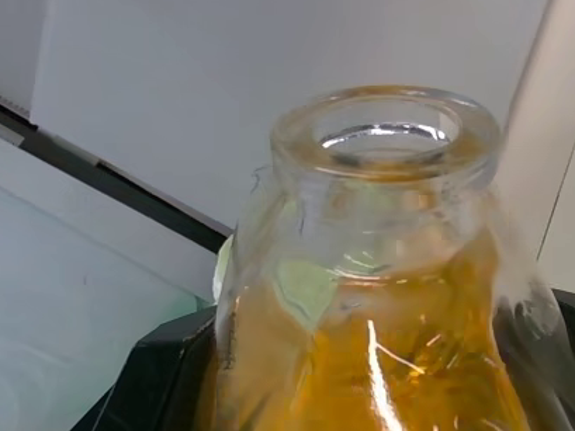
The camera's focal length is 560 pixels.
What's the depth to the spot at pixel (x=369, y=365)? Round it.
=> 7 centimeters
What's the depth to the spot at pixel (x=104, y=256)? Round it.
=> 41 centimeters
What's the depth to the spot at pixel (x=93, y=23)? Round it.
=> 33 centimeters
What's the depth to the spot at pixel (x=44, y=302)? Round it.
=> 36 centimeters
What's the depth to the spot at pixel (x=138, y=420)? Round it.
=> 6 centimeters
